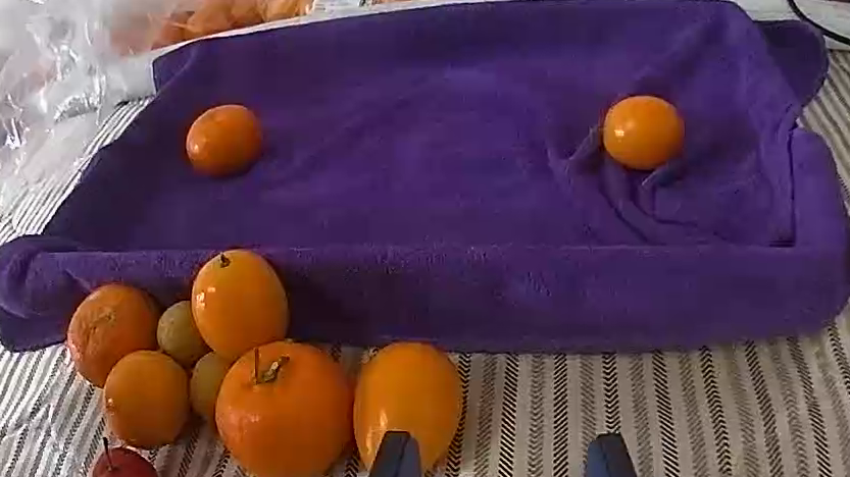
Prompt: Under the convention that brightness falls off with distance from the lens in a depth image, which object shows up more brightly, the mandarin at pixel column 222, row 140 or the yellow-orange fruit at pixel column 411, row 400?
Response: The yellow-orange fruit.

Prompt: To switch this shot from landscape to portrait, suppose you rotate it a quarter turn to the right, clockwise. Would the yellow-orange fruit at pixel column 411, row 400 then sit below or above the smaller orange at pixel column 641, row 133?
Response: Above.

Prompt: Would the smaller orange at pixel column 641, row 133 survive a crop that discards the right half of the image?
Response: No.

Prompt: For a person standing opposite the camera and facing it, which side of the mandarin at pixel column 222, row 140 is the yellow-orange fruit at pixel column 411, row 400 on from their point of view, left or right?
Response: Left.

